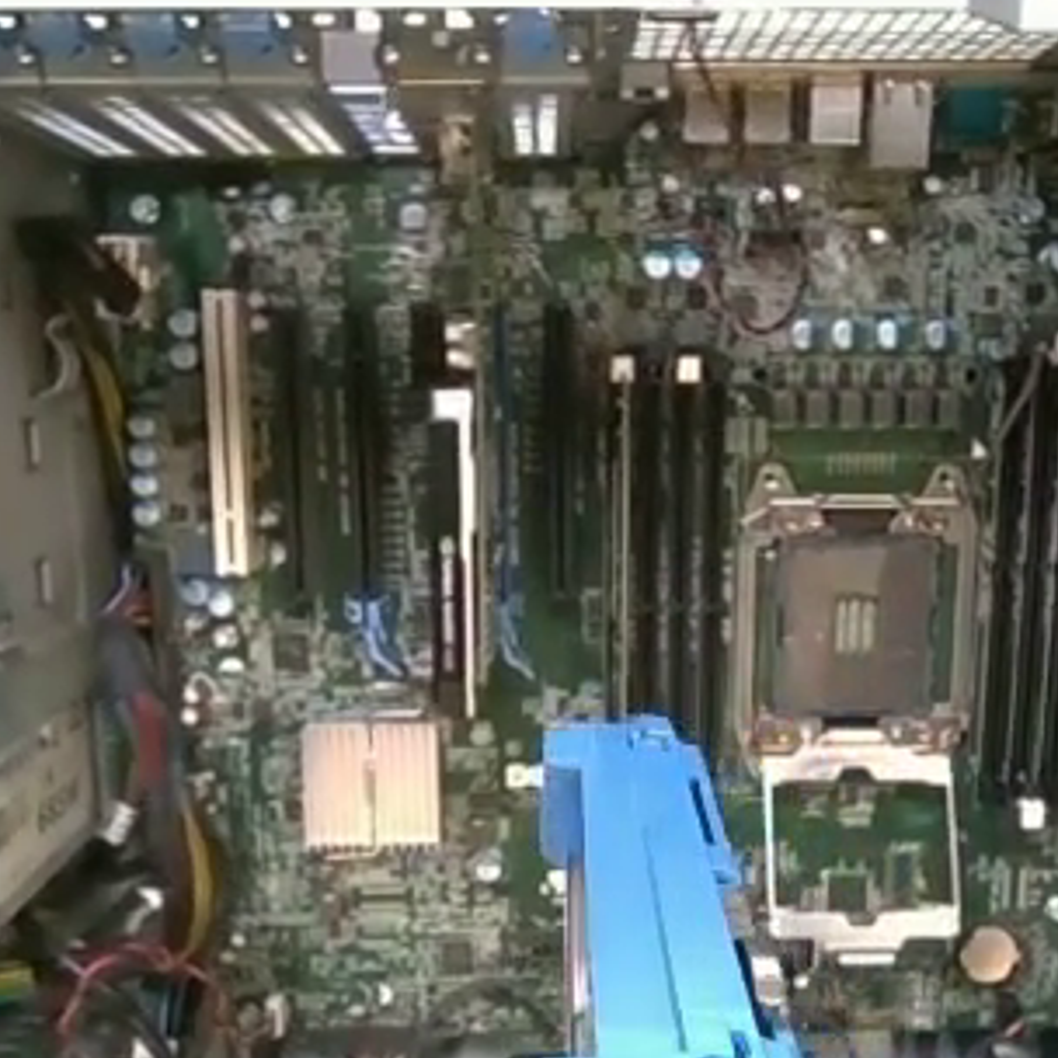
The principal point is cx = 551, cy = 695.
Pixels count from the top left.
How many cm is the square chip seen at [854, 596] from the camera along each axis? The axes are x right, y down, z forward; give signed x, y, z. -> (9.7, -3.2, 44.8)
